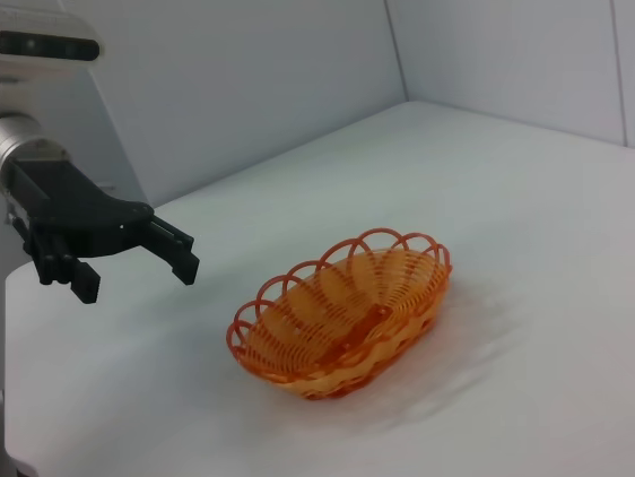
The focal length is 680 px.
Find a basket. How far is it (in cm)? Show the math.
Position in the image: (347, 322)
Edges: (246, 370), (449, 262)
Span in the image = sqrt((449 - 246)**2 + (370 - 262)**2) = 230 px
Actual span ~ 16.1 cm
Distance from the camera = focal length * actual span / span in the image = 680 * 16.1 / 230 = 47.6 cm
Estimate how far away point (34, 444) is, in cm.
50.7
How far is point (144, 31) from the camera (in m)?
0.838
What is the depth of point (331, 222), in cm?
69.1
